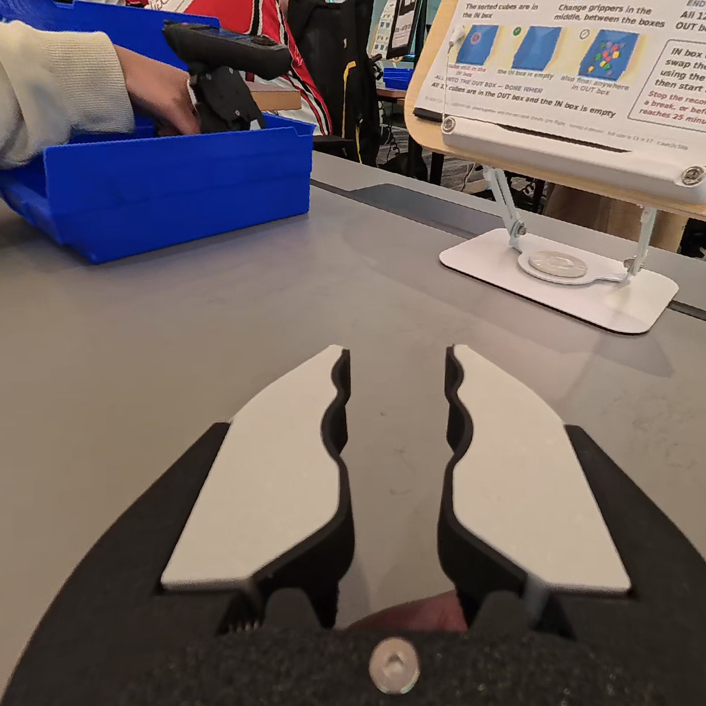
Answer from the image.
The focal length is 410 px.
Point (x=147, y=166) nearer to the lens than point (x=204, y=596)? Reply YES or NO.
NO
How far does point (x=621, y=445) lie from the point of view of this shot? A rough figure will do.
23 cm
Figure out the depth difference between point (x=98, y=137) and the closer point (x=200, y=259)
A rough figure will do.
11 cm
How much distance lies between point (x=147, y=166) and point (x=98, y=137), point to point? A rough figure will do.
20 cm
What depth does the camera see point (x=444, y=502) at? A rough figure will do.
7 cm
